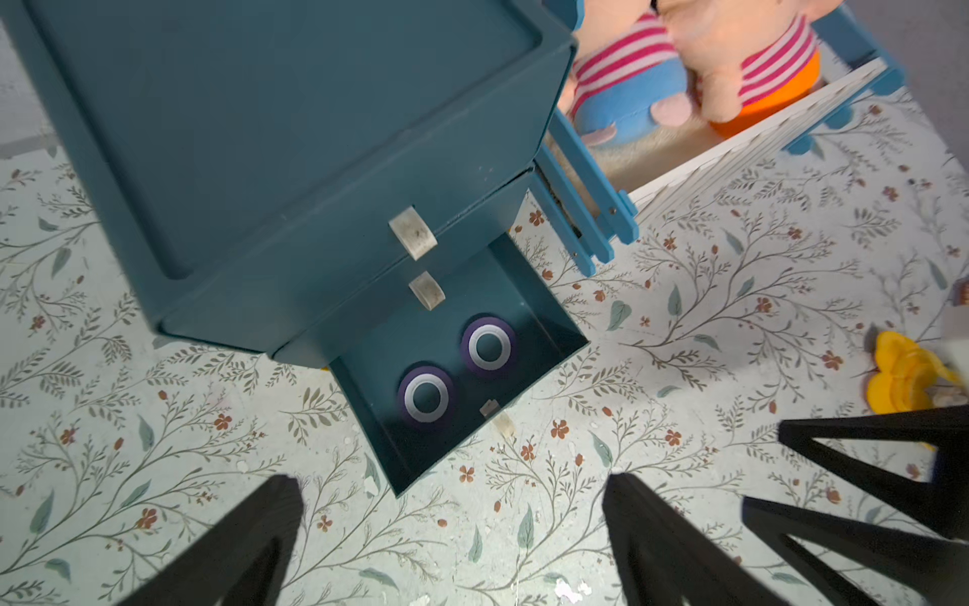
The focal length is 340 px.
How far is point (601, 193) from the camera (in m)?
0.264
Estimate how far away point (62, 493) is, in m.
0.293
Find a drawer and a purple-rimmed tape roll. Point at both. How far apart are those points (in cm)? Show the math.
Drawer: at (482, 223), depth ≈ 22.9 cm
Purple-rimmed tape roll: at (489, 324), depth ≈ 32.7 cm
Gap across the image ≈ 7.2 cm
Depth gap = 32.7 - 22.9 = 9.8 cm
Straight-line distance = √(gap across the image² + depth gap²) = √(7.2² + 9.8²) = 12.2 cm
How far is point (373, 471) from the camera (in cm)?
30.2
